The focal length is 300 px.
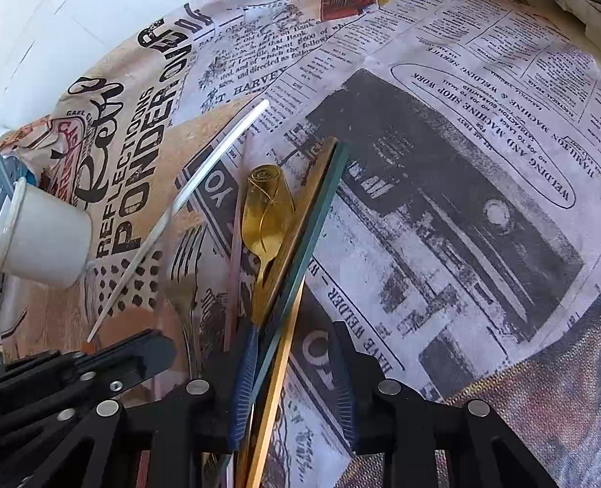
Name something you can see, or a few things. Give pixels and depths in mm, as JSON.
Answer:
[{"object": "newspaper-print cloth", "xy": [491, 156], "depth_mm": 122}, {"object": "cup", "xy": [41, 243], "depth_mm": 182}, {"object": "green chopstick", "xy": [312, 238], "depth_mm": 136}, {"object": "spoon", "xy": [269, 219], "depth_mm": 142}]

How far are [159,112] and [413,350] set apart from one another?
29.4cm

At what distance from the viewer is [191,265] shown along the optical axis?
172mm

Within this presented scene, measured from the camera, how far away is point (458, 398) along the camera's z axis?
9.8 cm

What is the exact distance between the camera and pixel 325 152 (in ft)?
0.48

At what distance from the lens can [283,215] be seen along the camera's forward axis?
14.3 cm

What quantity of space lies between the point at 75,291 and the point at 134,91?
0.845 feet

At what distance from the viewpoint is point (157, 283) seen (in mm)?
179

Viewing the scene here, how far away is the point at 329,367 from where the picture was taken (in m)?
0.12

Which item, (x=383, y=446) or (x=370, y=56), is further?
(x=370, y=56)

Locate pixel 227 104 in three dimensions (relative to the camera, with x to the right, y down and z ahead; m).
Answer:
(-0.055, -0.109, 0.209)

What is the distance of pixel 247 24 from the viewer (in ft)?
0.82

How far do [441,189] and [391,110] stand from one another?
5.6 centimetres

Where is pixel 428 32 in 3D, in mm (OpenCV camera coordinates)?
(93, -152, 160)

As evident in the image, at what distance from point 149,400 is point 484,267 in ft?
0.66

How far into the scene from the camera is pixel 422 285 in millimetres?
119

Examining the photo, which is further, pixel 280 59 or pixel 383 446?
pixel 280 59
